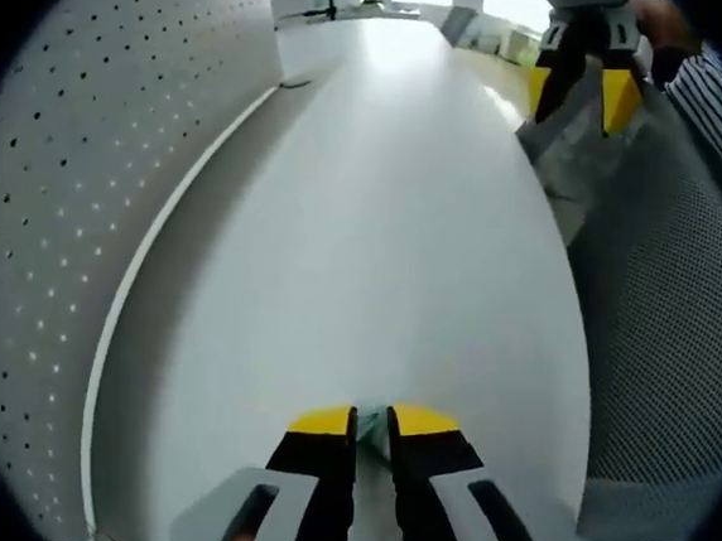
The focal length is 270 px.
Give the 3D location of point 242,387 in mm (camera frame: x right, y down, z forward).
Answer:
(-70, 68, 137)

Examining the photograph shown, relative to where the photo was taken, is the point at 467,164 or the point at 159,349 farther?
the point at 467,164

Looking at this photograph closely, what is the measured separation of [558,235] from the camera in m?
0.185

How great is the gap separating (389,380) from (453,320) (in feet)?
0.172

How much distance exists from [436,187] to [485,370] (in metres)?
0.150

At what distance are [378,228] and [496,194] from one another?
11.4 centimetres

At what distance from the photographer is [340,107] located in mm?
305

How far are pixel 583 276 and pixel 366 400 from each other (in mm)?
198

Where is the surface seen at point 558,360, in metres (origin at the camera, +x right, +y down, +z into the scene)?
(0.128, 0.057, 0.133)

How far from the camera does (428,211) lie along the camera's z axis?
7.85 inches

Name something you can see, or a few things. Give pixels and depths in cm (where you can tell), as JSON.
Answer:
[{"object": "white perforated mounting plate", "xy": [48, 223]}, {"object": "white table", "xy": [390, 223], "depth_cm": 19.4}, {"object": "small green hook", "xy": [372, 433], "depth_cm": 11.9}]

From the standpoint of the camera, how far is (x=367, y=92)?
332 mm

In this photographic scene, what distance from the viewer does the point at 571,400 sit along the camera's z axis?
0.117 meters

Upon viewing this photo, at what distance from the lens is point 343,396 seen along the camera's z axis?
13.4 cm

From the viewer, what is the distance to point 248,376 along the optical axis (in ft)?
0.461

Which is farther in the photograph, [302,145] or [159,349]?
[302,145]

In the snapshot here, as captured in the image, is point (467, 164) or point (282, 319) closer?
point (282, 319)

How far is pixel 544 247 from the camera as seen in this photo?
17.8cm
